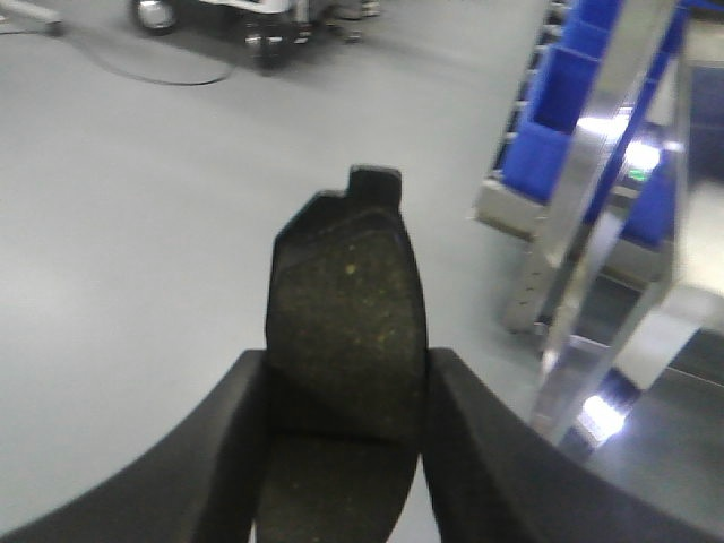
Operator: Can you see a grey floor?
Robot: yes
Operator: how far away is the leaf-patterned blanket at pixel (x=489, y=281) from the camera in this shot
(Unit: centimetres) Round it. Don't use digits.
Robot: no leaf-patterned blanket in view
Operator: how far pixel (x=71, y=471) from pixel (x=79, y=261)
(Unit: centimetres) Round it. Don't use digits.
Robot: fifty-five centimetres
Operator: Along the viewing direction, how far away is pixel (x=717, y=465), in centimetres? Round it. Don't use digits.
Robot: one hundred thirteen centimetres
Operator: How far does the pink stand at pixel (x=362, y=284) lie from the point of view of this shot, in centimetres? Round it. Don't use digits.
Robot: can't see any pink stand
